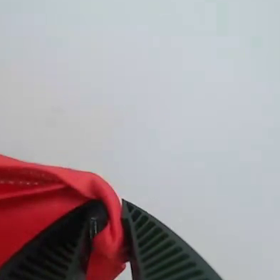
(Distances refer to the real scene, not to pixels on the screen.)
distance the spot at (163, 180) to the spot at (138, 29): 0.158 metres.
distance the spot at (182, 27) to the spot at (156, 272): 0.257 metres.
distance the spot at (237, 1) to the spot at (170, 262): 0.278 metres.
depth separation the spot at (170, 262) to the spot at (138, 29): 0.206 metres.
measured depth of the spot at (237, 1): 0.303 metres.
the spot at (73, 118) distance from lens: 0.324 metres.
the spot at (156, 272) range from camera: 0.090 metres.
